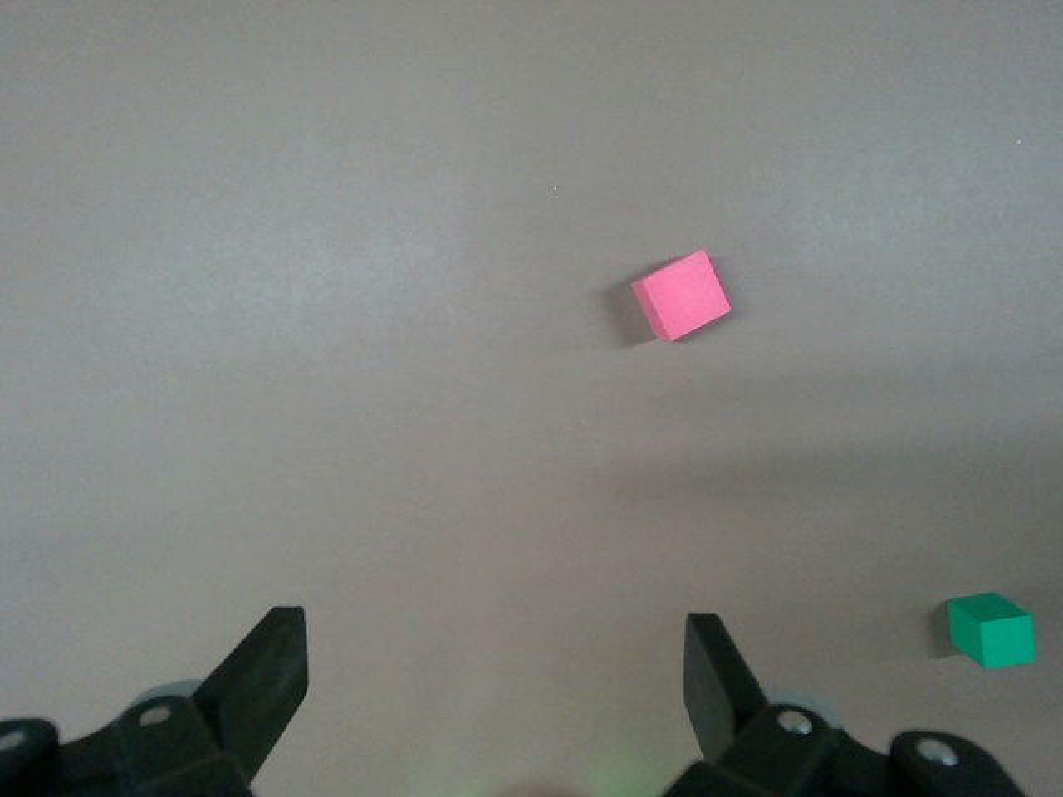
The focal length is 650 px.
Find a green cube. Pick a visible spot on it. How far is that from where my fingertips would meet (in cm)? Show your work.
Where the fingertips would meet: at (496, 648), depth ≈ 16.4 cm
Green cube: at (990, 630), depth ≈ 61.1 cm
Forward = object depth - fingertip depth = 61.1 - 16.4 = 44.7 cm
Right of the fingertips ≈ 44.5 cm
Down from the fingertips ≈ 15.3 cm
Distance = sqrt(forward^2 + right^2 + down^2) = sqrt(44.7^2 + 44.5^2 + 15.3^2) = 64.9 cm
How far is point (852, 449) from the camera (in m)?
0.633
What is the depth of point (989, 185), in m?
0.597
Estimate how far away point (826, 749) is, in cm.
9.8
